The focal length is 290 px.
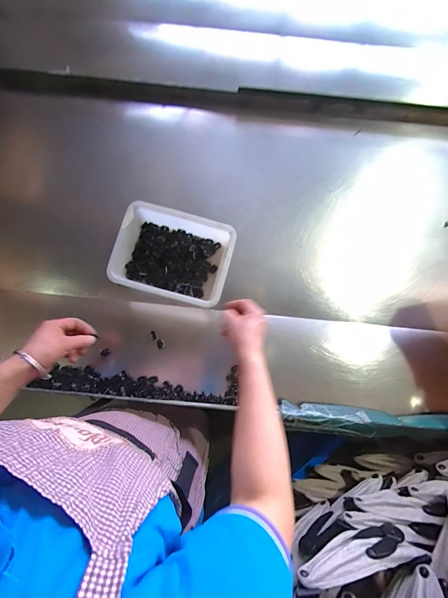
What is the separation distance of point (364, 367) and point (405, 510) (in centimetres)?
25.9

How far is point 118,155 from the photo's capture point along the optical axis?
0.933 meters

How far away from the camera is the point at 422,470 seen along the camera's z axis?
595 millimetres

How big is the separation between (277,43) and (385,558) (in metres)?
1.357

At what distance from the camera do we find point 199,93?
74.9 centimetres

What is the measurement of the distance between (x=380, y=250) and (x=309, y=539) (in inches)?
25.10

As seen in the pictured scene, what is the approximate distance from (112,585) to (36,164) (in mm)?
1085

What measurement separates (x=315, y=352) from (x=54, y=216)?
1.005m

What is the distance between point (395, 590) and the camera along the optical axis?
47.5 centimetres

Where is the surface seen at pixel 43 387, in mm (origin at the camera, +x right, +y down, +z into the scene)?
(-368, 179, 585)

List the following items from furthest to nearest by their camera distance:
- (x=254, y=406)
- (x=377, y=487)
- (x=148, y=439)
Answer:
(x=377, y=487) → (x=148, y=439) → (x=254, y=406)

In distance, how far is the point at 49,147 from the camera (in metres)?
0.863

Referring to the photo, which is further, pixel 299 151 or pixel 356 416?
pixel 299 151

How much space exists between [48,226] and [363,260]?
107.8 centimetres

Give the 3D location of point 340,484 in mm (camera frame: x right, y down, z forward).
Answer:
(255, 404, 626)

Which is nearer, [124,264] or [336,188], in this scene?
[124,264]

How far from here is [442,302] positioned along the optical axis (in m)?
0.668

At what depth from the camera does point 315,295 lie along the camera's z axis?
661 millimetres

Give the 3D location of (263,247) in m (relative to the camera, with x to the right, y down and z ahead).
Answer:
(0.096, -0.126, 0.696)

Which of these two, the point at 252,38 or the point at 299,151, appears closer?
the point at 299,151

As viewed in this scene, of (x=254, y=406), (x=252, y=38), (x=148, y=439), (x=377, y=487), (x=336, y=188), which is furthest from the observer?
(x=252, y=38)

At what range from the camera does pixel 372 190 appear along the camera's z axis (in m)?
0.729

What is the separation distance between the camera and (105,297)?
64.8 centimetres
